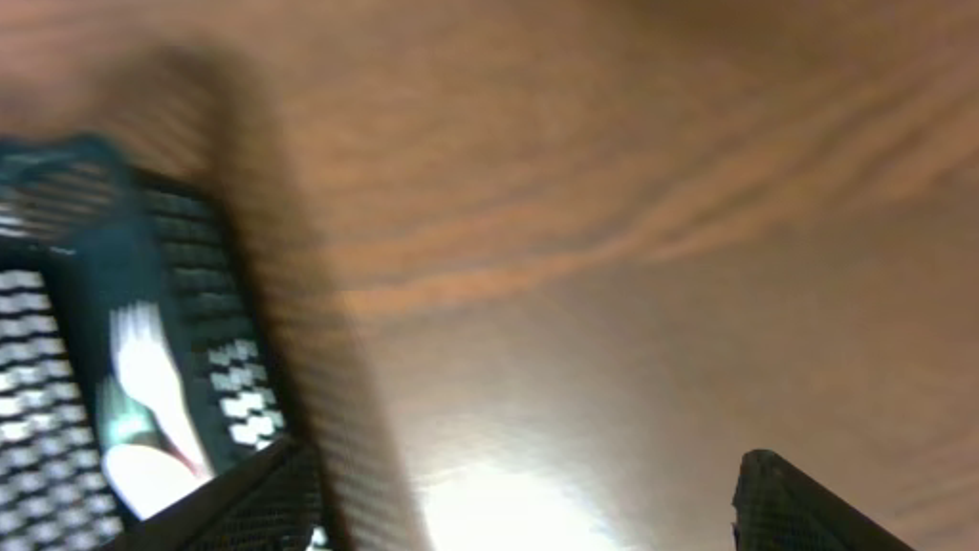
[request] Looking at the gripper, is the black basket located at (62,238) off to its left or its right?
[reply] Left.
[request] Is the gripper going to be short of the black basket located at (62,238) even after moving 15 centimeters in the direction it points?
[reply] yes
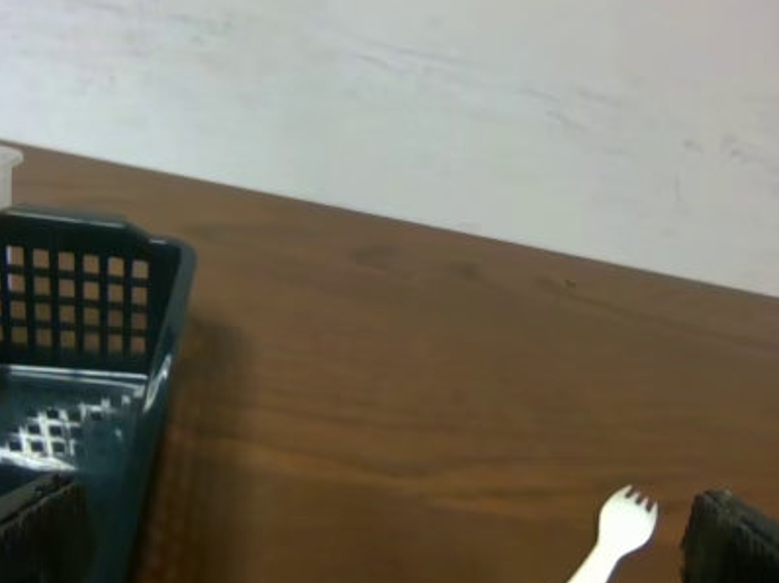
[request] Looking at the gripper, is the white fork off to its left or its right?
[reply] Right.
[request] Is the gripper going to be short of the white fork even after moving 10 centimeters in the direction it points?
[reply] yes
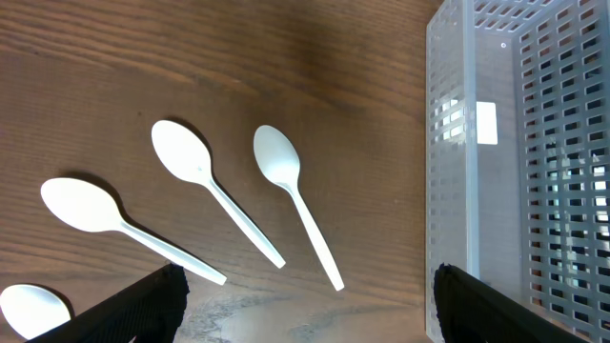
[request] Looking at the gripper, is the spoon located at (81,204) off to its left or its right?
[reply] Left.
[request] Is the gripper going to be short of the spoon located at (81,204) even after moving 9 centimeters in the direction it points?
[reply] yes
